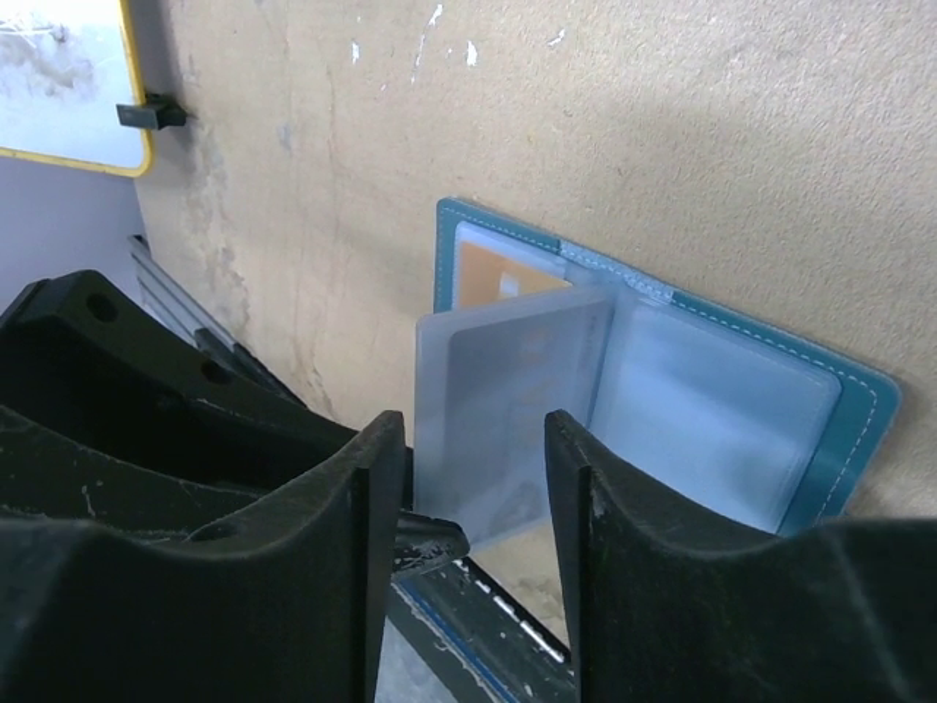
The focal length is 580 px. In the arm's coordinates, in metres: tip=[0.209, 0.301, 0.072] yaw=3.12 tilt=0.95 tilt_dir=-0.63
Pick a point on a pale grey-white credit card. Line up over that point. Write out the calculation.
Pale grey-white credit card: at (527, 366)
Where the gripper would land: (550, 386)
Offset right in the picture: about -0.003 m
Offset up in the picture: about 0.008 m
Picture right, in the arm's axes = (cos(yaw), sin(yaw)) = (cos(3.12), sin(3.12)) = (-1.000, 0.022)
Picture up, in the arm's axes = (-sin(yaw), cos(yaw)) = (-0.022, -1.000)
Move = offset right * picture right + offset up * picture up = -0.003 * (-1.000, 0.022) + 0.008 * (-0.022, -1.000) = (0.003, -0.008) m
Goal = tip + move = (0.209, 0.301) + (0.003, -0.008) = (0.212, 0.293) m
Distance to move = sqrt(0.003^2 + (-0.008)^2) = 0.009 m
Lined up before moving (within 0.02 m)? 0.009 < 0.02, so yes
